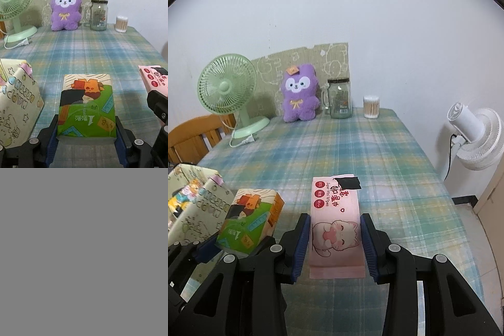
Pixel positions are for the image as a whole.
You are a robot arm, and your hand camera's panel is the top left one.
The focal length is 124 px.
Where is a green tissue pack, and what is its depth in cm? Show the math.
Position in the image: (87, 106)
Edge pixels: (59, 105), (114, 105)
Apparent size = 114 - 59 = 55 px
Physical size ≈ 4.9 cm
Distance from the camera = focal length × physical size / apparent size = 124 × 4.9 / 55 = 11.0 cm
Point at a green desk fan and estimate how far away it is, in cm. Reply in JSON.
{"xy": [8, 0], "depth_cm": 29.0}
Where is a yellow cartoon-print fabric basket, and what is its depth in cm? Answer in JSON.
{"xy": [16, 106], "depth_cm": 13.1}
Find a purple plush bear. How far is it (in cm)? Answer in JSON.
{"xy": [66, 9], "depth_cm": 43.9}
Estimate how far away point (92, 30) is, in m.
0.50
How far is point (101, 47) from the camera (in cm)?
38.0
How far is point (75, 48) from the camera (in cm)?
37.4
